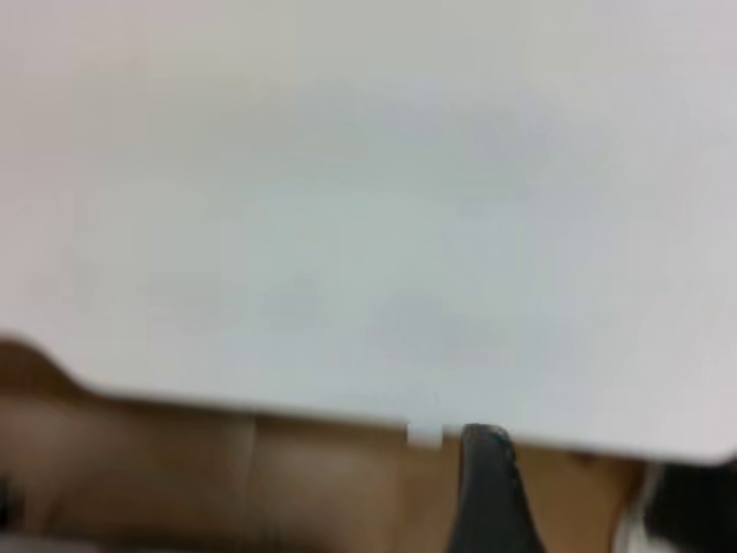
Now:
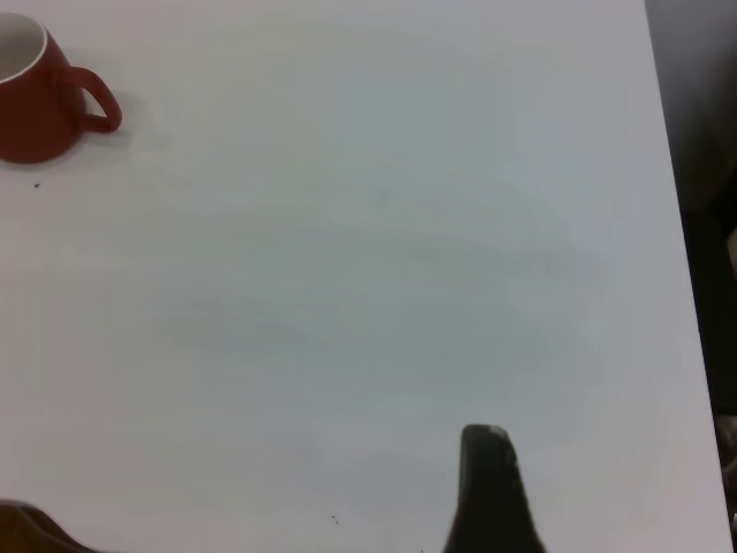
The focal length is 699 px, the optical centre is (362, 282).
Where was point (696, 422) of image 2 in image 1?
[734, 272]
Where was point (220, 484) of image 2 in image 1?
[226, 327]
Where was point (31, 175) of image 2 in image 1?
out of view
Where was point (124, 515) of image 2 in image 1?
[128, 355]
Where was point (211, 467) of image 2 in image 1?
[215, 309]
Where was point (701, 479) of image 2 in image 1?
[731, 333]
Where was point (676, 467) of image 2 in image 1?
[706, 319]
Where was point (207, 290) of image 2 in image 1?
[203, 113]
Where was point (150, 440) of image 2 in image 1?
[149, 279]
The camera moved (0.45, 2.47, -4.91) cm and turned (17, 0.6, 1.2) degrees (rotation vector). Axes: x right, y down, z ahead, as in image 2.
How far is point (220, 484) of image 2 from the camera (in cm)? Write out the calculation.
In image 1: (226, 327)
Lens distortion: small
Without the rotation = (226, 327) rotated by (-17, -0.6, -1.2) degrees = (212, 549)
Parallax in y = 549 − 484 = 65 px
Pixels from centre = 549 − 282 = 267 px
Depth = (focal length × move down − pixels from centre × move ahead) / parallax = (699 × 2.47 − 267 × (-4.91)) / 65 = (1726.53 − (-1310.97)) / 65 = 3037.5 / 65 = 46.7 cm
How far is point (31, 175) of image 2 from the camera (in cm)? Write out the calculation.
In image 1: out of view, so can't triangulate
Estimated depth ≈ 57.5 cm
